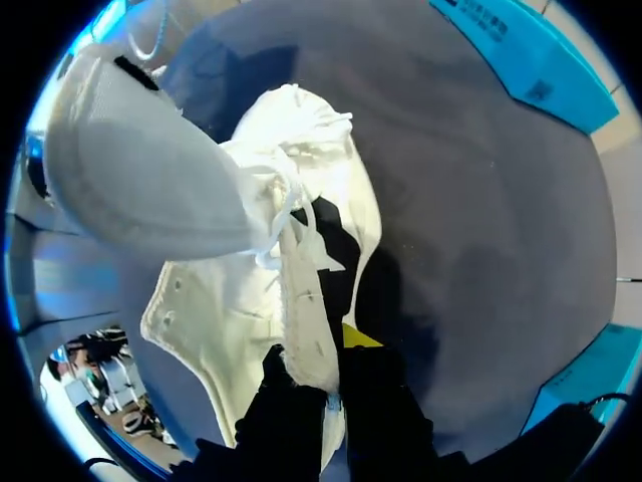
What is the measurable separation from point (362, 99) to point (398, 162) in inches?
3.21

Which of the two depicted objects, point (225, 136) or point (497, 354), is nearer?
point (497, 354)

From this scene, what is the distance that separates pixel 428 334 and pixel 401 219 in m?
0.103

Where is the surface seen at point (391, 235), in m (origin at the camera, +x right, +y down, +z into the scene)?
(0.047, -0.010, 0.169)

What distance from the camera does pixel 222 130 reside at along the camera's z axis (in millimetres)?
193

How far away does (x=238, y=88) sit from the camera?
0.646 ft

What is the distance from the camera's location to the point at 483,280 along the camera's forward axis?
15.7cm

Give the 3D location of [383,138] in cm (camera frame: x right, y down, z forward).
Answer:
(4.5, -10.1, 17.4)

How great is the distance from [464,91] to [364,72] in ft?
0.409

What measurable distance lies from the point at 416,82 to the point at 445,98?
38mm

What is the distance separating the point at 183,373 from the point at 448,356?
12.23 inches

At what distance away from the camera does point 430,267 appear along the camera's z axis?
164 mm

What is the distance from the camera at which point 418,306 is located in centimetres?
16.3

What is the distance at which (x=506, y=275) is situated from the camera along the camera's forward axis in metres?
0.154

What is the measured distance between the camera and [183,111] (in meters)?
0.207

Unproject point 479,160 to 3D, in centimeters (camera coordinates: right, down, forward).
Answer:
(14.6, -8.7, 16.3)

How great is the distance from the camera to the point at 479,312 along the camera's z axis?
15.6 centimetres

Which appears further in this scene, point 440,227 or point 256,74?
point 256,74

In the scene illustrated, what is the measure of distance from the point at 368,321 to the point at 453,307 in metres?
0.077

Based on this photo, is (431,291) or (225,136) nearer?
(431,291)

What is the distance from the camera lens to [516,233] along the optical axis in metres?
0.154
